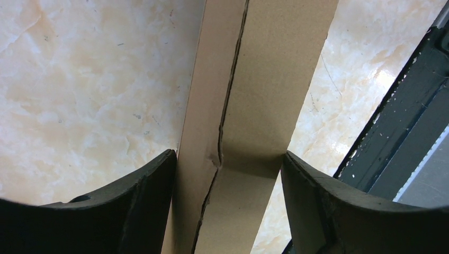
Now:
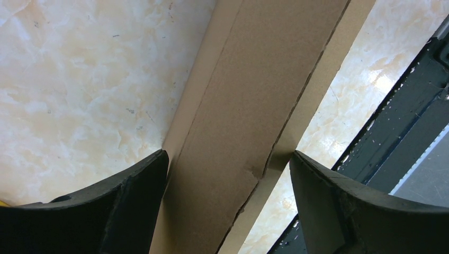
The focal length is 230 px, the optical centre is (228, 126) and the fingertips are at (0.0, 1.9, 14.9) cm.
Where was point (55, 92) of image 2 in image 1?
[65, 102]
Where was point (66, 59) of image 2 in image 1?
[75, 69]
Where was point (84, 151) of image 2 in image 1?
[94, 158]
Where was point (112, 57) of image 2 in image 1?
[118, 65]
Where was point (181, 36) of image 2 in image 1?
[183, 41]
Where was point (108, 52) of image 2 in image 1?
[113, 60]
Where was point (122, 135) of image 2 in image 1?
[130, 141]
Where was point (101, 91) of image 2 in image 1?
[109, 99]
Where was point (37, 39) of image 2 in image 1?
[47, 52]
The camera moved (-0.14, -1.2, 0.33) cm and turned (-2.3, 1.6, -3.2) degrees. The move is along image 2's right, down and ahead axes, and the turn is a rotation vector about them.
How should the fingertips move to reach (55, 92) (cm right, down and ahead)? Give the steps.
In image 1: (65, 102)
Lens distortion: small
Without the rotation = (65, 102) rotated by (2.3, -1.6, 3.2) degrees = (56, 83)
Shift in y = 83 - 92 = -9 px, too small to triangulate
Estimated depth ≈ 27.8 cm
Right of the camera ≈ -21.2 cm
Down from the camera ≈ -4.3 cm
Offset = (right, down, depth) - fingertips = (-21.2, -4.3, 27.8) - (0.0, 1.9, 14.9) = (-21.2, -6.2, 12.9) cm
Would closing now pinch that exact spot? no
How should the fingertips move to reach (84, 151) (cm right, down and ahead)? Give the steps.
In image 1: (94, 158)
Lens distortion: small, but the parallax is too slight for a reliable depth
Estimated depth ≈ 30.7 cm
Right of the camera ≈ -19.4 cm
Down from the camera ≈ 3.3 cm
Offset = (right, down, depth) - fingertips = (-19.4, 3.3, 30.7) - (0.0, 1.9, 14.9) = (-19.4, 1.4, 15.8) cm
Would closing now pinch that exact spot? no
